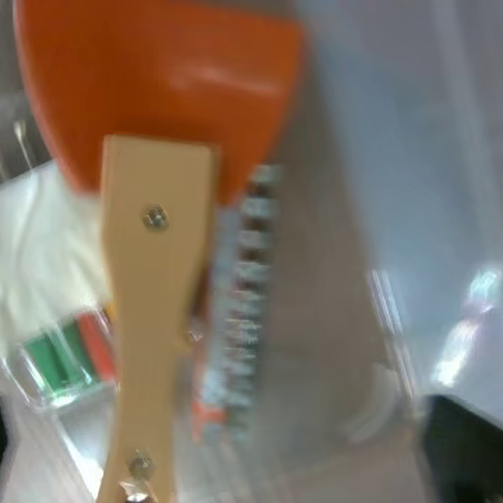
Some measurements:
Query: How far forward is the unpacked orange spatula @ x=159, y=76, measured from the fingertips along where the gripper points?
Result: Ignoring sideways offset, the unpacked orange spatula @ x=159, y=76 is ahead of the fingertips along the tool axis by 8.8 centimeters.
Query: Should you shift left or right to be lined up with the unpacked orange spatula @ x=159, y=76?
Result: Relative to the end effector, the unpacked orange spatula @ x=159, y=76 falls on the left.
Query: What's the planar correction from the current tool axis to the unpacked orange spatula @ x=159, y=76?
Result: To line the gripper up with the unpacked orange spatula @ x=159, y=76 in its own frame, it should move 1.7 centimeters to the left and 6.1 centimeters up.
